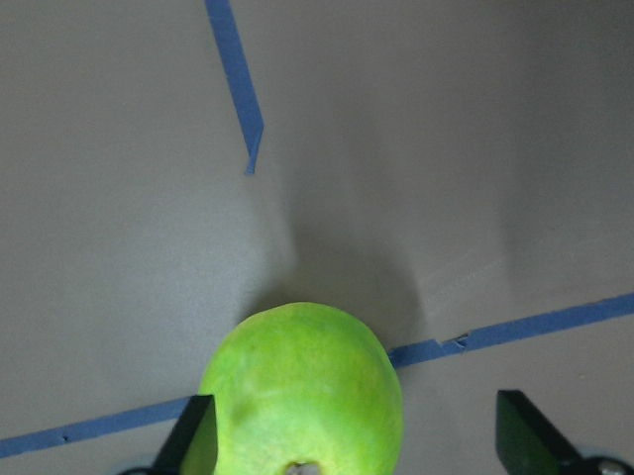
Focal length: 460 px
State whether the apple appears left or right of the gripper.
left
Depth estimate for the apple, please. (in centimetres) A rough figure will do. Digits only.
15
